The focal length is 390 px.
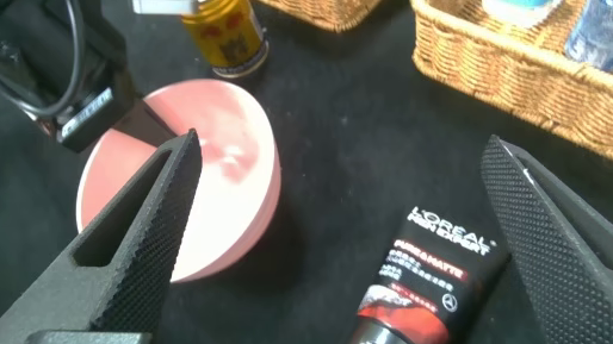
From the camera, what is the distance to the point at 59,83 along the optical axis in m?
0.234

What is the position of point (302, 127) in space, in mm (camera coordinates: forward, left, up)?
(348, 4, 40)

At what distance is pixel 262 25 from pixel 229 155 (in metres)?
0.178

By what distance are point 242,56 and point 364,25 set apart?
0.414 ft

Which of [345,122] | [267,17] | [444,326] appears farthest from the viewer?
[267,17]

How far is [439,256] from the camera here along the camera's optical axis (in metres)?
0.246

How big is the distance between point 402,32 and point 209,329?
12.22 inches

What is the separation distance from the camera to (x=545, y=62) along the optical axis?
236 millimetres

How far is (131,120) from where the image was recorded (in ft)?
0.924

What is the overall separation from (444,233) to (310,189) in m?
0.108

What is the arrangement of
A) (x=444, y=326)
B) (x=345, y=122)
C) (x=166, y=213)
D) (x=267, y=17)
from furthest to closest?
(x=267, y=17), (x=345, y=122), (x=444, y=326), (x=166, y=213)

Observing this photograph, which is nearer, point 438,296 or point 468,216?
point 438,296

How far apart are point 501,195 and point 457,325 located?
5.73 inches

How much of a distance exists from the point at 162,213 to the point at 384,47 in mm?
321

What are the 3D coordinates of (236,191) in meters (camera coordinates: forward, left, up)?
(0.324, 0.058, -0.016)

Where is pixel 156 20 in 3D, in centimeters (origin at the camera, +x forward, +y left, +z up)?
(48.5, 18.8, 19.1)

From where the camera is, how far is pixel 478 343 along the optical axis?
0.233 meters

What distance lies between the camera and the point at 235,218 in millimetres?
316

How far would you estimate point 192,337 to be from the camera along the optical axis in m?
0.282

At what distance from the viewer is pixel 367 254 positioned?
0.278 metres

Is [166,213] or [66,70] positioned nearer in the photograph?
[166,213]

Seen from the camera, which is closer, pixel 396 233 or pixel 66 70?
pixel 66 70

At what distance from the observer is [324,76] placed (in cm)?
37.1
